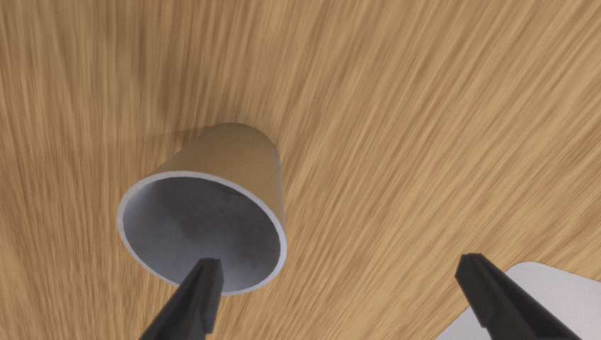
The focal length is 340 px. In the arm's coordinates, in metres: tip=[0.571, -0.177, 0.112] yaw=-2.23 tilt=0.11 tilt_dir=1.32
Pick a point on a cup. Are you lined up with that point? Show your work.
Cup: at (210, 210)
Going straight down, the gripper lands at: (336, 96)
Offset right in the image ≈ -0.081 m
Offset up in the image ≈ -0.075 m
Image right, in the arm's axes = (cos(yaw), sin(yaw)) = (cos(-2.23), sin(-2.23)) = (-0.612, -0.790)
Image up, in the arm's axes = (-sin(yaw), cos(yaw)) = (0.790, -0.612)
Move = offset right · image right + offset up · image up = -0.081 · (-0.612, -0.790) + (-0.075) · (0.790, -0.612) = (-0.010, 0.110) m
New position = tip + move = (0.571, -0.177) + (-0.010, 0.110) = (0.561, -0.067) m
Length of the move = √((-0.010)² + 0.110²) = 0.110 m
Lined up (within 0.02 m)? 0.110 ≥ 0.02, so no
